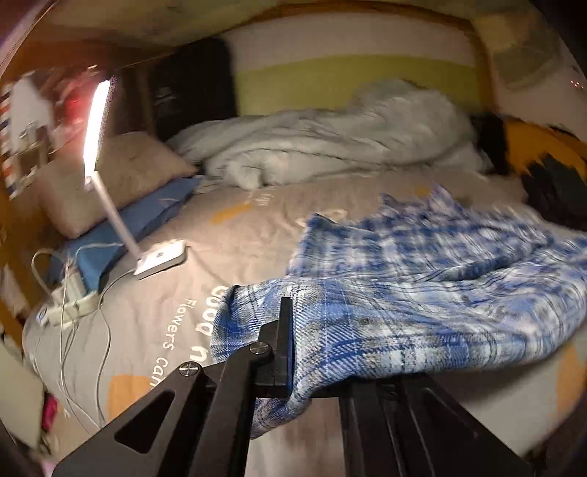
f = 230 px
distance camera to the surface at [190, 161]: 35.3in
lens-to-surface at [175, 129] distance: 40.2in
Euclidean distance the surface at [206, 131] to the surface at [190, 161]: 6.1in
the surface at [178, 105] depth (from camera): 37.2in
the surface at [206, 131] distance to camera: 33.0in
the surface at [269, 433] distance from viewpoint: 6.1in
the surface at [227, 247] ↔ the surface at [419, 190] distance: 21.1in
